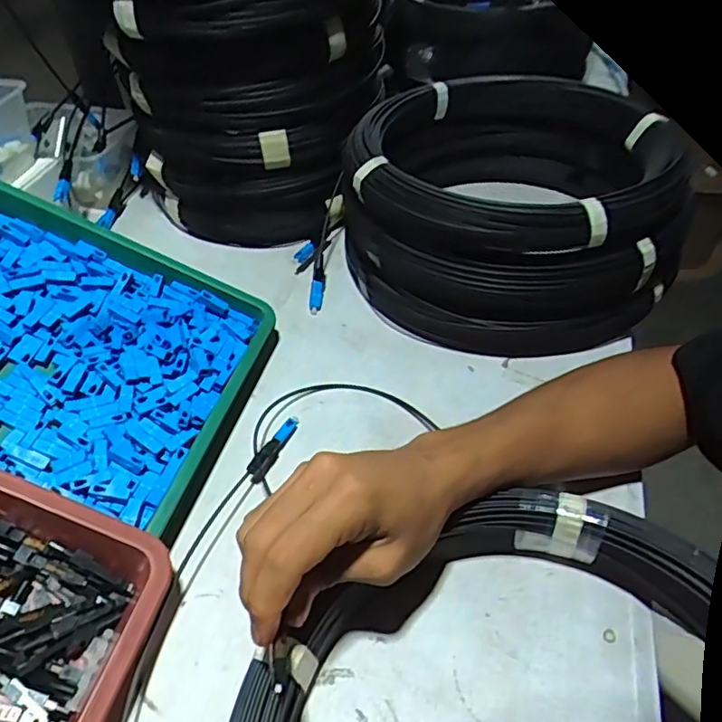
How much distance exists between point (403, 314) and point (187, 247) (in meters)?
0.272

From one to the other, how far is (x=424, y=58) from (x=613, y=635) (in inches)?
31.10

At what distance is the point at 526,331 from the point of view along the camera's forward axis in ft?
1.527

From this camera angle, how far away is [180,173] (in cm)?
57.0

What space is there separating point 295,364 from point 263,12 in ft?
0.913

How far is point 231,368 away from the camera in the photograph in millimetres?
462

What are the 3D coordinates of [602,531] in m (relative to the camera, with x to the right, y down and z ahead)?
(0.138, 0.097, 0.331)

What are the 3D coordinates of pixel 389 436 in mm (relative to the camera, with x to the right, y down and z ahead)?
(22, 58, 448)

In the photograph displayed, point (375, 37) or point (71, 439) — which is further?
point (375, 37)

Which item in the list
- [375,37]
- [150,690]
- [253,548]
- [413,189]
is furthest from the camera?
[375,37]

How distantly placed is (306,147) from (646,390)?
0.367 m

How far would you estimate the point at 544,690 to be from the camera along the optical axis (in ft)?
1.034

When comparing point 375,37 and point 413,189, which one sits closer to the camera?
point 413,189

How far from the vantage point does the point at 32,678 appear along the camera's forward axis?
0.317 m

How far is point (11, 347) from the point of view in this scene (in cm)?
43.3

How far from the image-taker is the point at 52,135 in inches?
25.37

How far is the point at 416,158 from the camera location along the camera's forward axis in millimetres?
627

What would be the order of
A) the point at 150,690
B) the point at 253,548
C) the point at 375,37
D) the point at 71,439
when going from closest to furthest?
the point at 253,548
the point at 150,690
the point at 71,439
the point at 375,37

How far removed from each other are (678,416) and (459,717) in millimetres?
226

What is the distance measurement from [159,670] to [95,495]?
0.115 meters

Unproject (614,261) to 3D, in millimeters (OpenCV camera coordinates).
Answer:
(192, -76, 439)

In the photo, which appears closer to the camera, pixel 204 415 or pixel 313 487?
pixel 313 487

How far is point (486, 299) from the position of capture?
17.91 inches
